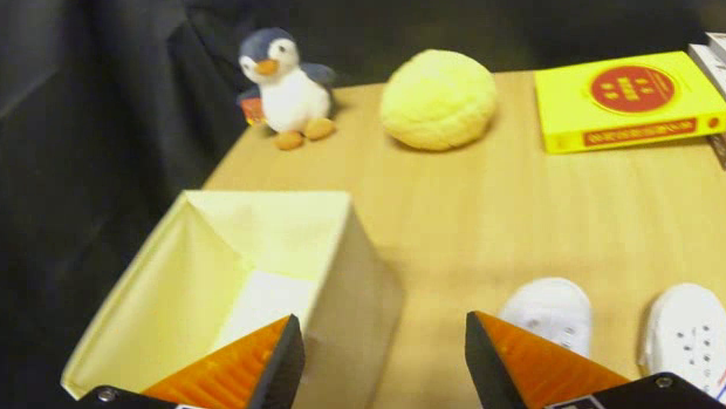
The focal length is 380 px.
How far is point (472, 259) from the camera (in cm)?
38.3
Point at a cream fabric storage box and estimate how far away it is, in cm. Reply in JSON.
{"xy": [328, 278], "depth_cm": 22.8}
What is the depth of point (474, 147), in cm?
51.3
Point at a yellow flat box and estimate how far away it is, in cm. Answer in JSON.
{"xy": [628, 100], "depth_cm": 41.7}
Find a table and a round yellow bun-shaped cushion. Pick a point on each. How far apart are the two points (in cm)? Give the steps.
Table: pixel (610, 219), depth ≈ 35.6 cm
Round yellow bun-shaped cushion: pixel (438, 100), depth ≈ 47.1 cm
Gap in the image plane ≈ 23.7 cm
Depth gap = 47.1 - 35.6 = 11.5 cm
Total distance = √(gap in the image plane² + depth gap²) = √(23.7² + 11.5²) = 26.3 cm
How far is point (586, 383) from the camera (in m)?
0.079
